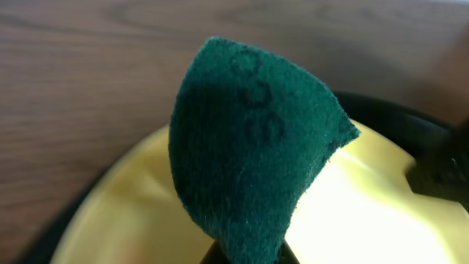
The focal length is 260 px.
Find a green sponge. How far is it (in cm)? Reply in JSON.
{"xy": [261, 126], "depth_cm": 6.8}
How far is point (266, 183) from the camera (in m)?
0.068
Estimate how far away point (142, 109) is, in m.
0.172
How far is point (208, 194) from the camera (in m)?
0.071
